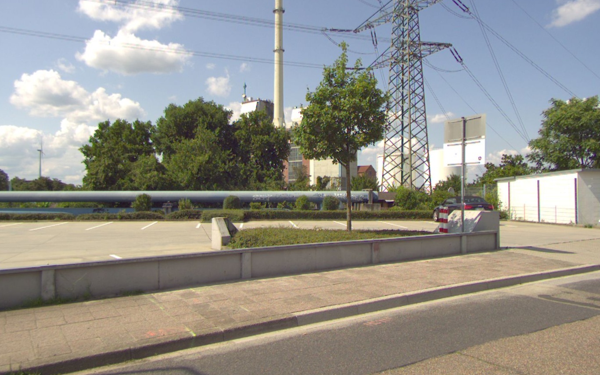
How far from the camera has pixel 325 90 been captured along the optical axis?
10525 millimetres

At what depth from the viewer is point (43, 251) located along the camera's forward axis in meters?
10.6

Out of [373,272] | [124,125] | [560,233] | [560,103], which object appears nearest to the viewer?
[373,272]

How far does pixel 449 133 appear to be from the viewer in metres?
11.9

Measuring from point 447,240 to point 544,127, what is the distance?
4055 centimetres

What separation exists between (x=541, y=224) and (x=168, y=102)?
202ft

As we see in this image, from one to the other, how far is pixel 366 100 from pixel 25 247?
1003cm

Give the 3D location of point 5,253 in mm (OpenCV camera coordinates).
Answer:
(-7443, 1614, 10211)

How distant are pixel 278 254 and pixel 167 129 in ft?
200

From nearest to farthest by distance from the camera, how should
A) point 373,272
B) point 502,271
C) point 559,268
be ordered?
point 373,272 < point 502,271 < point 559,268

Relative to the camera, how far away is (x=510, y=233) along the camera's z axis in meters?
15.6

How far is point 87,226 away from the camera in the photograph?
18521 millimetres

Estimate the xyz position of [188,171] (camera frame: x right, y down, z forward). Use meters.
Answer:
(-10.55, -1.48, 39.77)

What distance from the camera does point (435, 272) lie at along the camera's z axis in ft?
26.1

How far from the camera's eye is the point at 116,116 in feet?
241

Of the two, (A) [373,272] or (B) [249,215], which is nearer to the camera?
(A) [373,272]

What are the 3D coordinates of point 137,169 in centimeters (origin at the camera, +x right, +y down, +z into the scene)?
(-1531, -166, 3936)

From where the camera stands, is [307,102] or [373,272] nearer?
[373,272]

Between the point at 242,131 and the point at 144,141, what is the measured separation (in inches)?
767

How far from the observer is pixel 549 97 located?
1734 inches

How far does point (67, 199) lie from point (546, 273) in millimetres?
40659

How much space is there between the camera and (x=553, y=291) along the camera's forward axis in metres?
7.27

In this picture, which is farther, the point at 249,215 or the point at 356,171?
the point at 356,171
